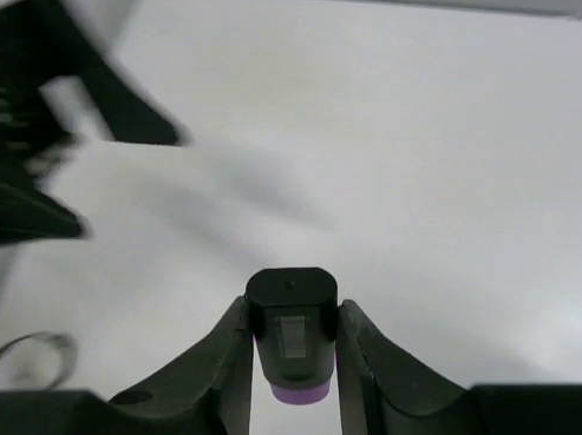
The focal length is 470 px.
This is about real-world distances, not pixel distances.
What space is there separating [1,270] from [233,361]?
102.8 centimetres

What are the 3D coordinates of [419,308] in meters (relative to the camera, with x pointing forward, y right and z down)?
(0.470, 0.133, 0.094)

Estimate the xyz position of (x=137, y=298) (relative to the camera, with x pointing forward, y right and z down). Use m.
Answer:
(0.682, -0.225, 0.120)

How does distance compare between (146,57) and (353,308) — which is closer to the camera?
(353,308)

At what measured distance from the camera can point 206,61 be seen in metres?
0.755

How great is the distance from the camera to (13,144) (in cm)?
28.6

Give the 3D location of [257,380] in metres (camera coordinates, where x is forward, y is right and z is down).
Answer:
(0.543, -0.039, 0.193)

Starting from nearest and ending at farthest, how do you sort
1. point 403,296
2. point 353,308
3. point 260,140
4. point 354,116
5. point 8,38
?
1. point 353,308
2. point 8,38
3. point 403,296
4. point 354,116
5. point 260,140

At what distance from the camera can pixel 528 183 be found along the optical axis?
0.452 m

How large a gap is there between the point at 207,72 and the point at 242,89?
0.292ft

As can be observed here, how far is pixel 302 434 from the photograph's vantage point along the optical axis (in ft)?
1.624

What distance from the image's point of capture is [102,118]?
318 millimetres

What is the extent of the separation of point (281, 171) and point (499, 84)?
276 millimetres

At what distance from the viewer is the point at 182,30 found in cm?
81.2

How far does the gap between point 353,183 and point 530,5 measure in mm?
278

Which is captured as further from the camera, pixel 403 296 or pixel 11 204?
pixel 403 296

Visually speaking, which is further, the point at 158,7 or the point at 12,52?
the point at 158,7

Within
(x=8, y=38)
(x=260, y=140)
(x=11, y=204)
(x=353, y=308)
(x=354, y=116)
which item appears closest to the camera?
(x=353, y=308)

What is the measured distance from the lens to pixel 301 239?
567 millimetres

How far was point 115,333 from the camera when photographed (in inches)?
27.02

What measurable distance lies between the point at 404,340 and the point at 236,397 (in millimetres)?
415

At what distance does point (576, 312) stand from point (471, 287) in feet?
0.305

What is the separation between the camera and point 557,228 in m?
0.426
